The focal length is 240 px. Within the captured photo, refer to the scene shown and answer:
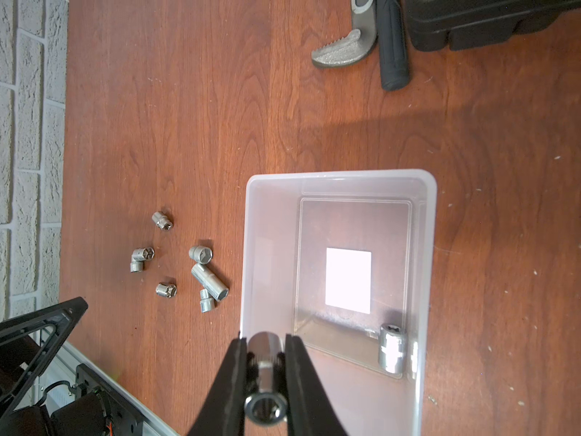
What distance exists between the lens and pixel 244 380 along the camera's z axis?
65 mm

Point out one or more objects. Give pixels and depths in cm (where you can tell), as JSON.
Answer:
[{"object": "long socket", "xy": [265, 408], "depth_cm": 6.4}, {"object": "white square", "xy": [348, 280], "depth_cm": 20.6}, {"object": "box", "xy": [342, 174]}]

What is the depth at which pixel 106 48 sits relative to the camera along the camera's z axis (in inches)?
16.44

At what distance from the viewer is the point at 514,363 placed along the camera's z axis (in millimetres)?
165

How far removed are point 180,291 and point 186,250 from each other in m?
0.05

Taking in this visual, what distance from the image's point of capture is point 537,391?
0.529 feet

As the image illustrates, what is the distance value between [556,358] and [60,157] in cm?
86.0

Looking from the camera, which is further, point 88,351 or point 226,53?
point 88,351

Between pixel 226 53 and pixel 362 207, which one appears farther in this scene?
pixel 226 53

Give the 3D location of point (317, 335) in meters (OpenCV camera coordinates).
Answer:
(0.022, 0.096, 0.218)

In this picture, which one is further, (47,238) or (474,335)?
(47,238)

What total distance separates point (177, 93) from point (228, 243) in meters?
0.20

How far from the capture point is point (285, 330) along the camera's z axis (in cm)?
21.8

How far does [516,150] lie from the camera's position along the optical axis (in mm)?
164

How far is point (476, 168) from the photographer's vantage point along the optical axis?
172 millimetres

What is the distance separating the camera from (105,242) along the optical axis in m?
0.40

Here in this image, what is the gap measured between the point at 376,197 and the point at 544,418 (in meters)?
0.15

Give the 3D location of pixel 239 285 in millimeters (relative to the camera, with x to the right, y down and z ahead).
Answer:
(-57, 68, 261)
